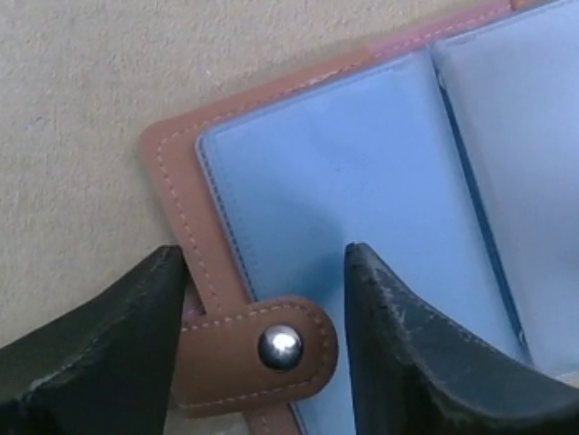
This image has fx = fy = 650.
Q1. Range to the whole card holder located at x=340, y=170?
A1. 6.0 inches

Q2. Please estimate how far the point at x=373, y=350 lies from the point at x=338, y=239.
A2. 2.3 inches

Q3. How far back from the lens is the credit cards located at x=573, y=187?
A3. 6.1 inches

